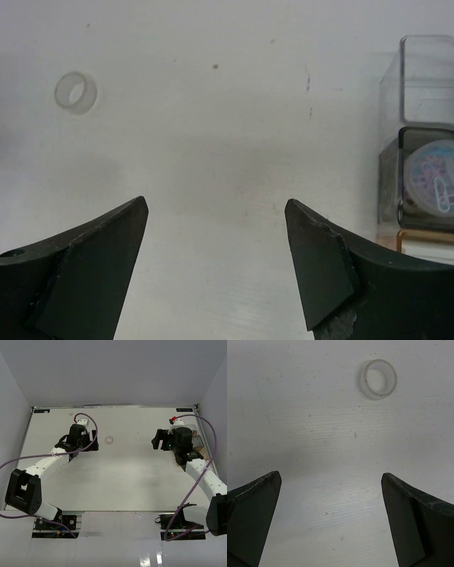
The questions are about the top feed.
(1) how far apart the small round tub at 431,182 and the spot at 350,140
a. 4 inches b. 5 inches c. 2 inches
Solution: a
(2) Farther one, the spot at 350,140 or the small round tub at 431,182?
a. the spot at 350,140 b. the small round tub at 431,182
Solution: a
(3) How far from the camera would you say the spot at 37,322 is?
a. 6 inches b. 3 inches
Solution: b
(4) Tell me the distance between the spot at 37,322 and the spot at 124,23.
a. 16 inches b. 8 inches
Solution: a
